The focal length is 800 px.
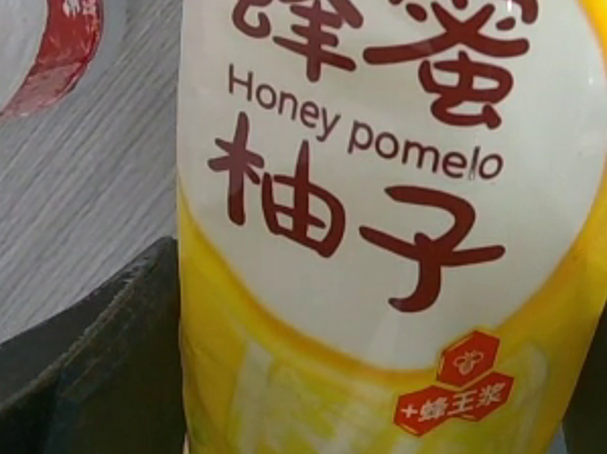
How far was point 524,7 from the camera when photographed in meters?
0.068

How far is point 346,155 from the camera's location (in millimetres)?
78

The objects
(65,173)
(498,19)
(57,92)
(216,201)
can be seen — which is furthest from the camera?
(65,173)

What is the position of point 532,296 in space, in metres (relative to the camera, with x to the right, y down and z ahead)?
(0.025, 0.008, 0.085)

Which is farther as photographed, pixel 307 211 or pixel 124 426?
pixel 124 426

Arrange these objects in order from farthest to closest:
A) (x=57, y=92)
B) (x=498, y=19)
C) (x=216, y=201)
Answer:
(x=57, y=92)
(x=216, y=201)
(x=498, y=19)

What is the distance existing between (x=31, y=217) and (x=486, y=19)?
250 mm

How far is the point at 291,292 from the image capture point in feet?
0.290

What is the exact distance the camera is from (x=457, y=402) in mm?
91

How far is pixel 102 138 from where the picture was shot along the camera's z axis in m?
0.283

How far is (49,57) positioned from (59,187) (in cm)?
9.9

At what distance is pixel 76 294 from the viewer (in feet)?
0.981

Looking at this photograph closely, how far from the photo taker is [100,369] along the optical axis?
0.097 meters

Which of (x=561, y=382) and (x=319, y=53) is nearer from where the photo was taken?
(x=319, y=53)

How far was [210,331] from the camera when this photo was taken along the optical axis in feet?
0.335

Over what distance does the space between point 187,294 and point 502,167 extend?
4.8 centimetres

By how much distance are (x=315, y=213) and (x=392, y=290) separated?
1.1 centimetres

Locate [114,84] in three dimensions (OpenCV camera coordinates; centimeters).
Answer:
(-6.4, -4.9, 27.8)

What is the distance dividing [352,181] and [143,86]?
8.34 inches

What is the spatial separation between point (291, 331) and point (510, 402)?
1.09 inches

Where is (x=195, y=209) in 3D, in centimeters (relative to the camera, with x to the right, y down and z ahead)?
(-1.2, -0.2, 9.6)

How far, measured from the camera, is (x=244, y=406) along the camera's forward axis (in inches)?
4.06

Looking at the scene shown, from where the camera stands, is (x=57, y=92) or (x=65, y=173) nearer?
(x=57, y=92)
